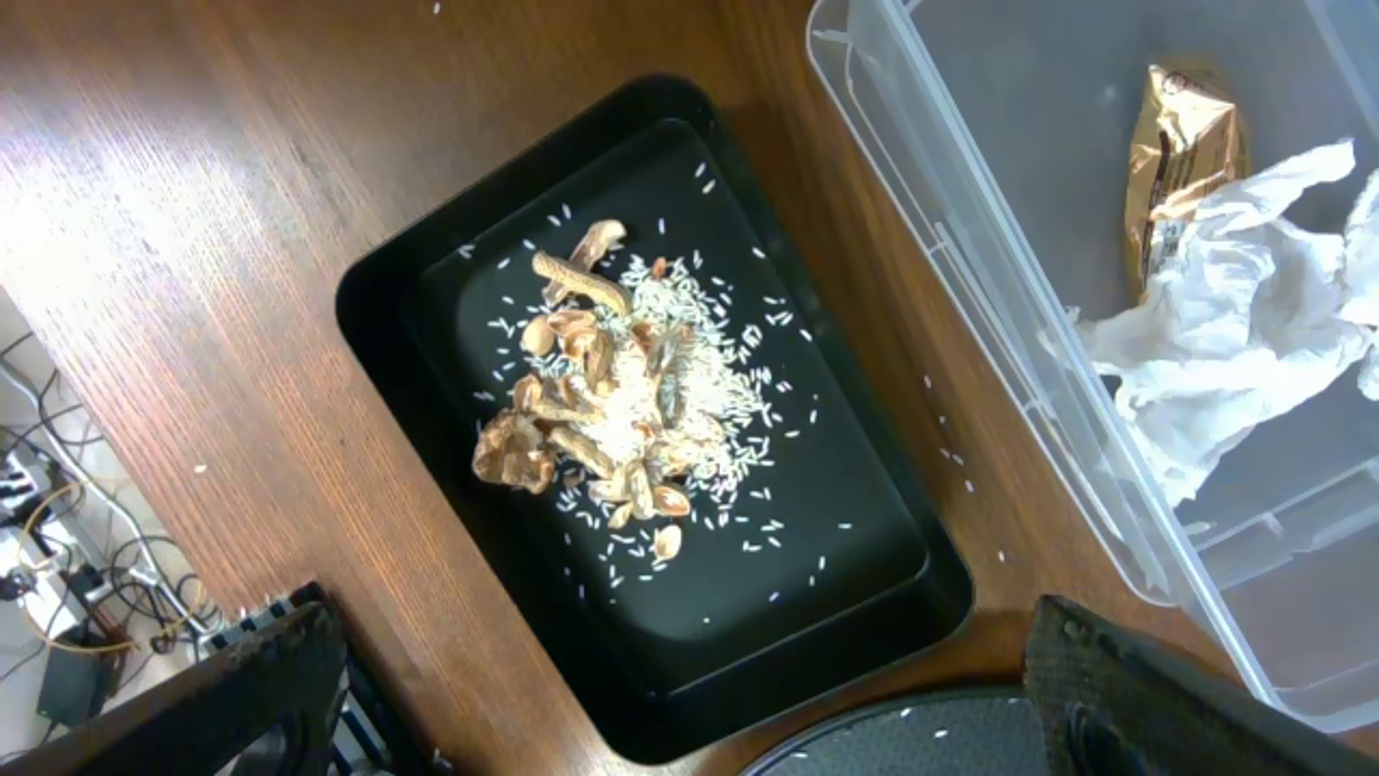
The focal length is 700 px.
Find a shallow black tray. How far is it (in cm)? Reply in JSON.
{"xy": [686, 656], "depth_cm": 36.4}
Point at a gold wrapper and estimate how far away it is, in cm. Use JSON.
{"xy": [1190, 158], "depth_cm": 27.1}
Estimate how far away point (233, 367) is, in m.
0.358
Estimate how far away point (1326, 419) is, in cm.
31.0
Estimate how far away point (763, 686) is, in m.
0.351
